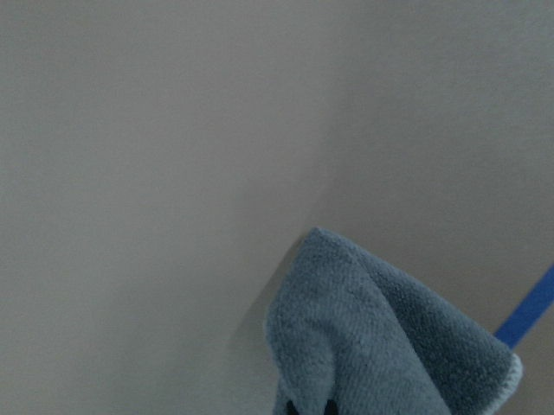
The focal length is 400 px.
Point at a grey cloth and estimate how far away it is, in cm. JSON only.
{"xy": [364, 341], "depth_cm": 15.0}
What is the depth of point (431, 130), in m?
0.178
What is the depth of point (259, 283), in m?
0.203
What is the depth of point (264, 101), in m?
0.194
